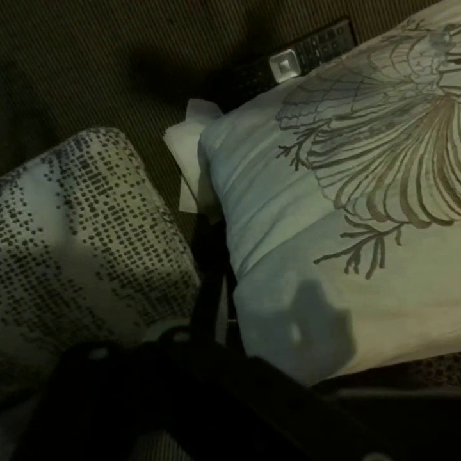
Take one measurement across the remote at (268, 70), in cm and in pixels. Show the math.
Actual span ~ 19.0 cm
Endpoints: (220, 94), (353, 30)
Span in pixels = sqrt((353 - 220)**2 + (94 - 30)**2) = 148 px
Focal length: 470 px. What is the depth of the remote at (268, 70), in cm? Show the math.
Depth = focal length * actual span / span in pixels = 470 * 19.0 / 148 = 60.3 cm
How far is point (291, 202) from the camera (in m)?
0.398
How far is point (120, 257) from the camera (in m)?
0.557
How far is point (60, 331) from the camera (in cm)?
57.5
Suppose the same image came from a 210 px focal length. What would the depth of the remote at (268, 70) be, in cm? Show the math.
Depth = focal length * actual span / span in pixels = 210 * 19.0 / 148 = 27.0 cm
